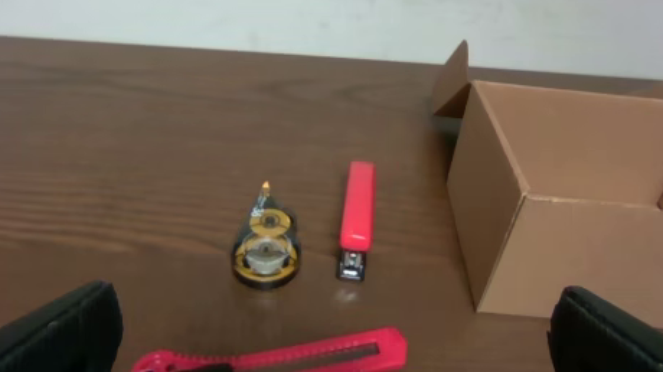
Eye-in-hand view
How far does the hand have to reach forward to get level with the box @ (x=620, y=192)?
27.0 cm.
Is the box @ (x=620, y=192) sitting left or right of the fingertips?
Right.
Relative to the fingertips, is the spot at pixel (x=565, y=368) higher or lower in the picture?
Lower.
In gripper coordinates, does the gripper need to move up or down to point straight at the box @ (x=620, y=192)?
Down.
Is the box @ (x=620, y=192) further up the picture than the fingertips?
Yes.
